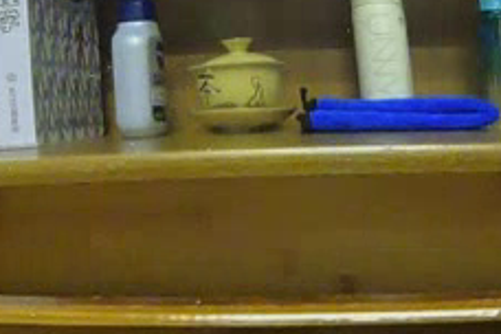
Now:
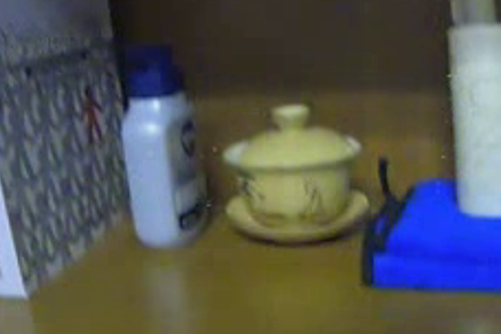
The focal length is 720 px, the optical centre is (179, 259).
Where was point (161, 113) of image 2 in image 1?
[141, 31]
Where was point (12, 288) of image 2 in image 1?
[25, 139]
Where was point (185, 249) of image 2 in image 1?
[153, 135]
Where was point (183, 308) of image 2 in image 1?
[169, 140]
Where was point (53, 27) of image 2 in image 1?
out of view
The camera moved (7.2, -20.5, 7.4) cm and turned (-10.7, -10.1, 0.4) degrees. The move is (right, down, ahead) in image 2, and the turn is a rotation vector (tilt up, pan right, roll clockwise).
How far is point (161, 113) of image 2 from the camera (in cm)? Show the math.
In image 1: (141, 31)
Lens distortion: too large to triangulate
Estimated depth ≈ 41.5 cm
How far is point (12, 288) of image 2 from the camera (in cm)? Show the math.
In image 1: (25, 139)
Lens distortion: too large to triangulate
Estimated depth ≈ 40.2 cm
